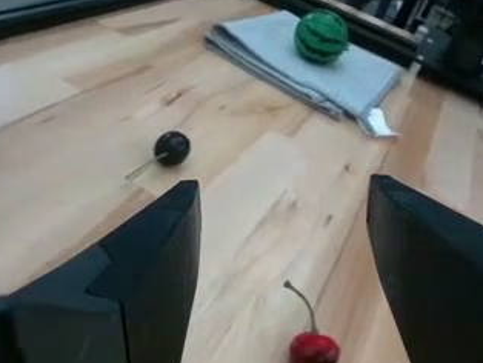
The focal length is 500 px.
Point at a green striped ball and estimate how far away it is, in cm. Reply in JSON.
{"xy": [320, 28], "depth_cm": 55.0}
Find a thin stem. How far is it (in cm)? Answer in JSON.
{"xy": [286, 285], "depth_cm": 28.2}
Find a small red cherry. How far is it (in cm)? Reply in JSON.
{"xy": [314, 348], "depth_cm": 23.9}
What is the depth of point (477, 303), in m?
0.07
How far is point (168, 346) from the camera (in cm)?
7.8
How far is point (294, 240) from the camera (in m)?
0.32
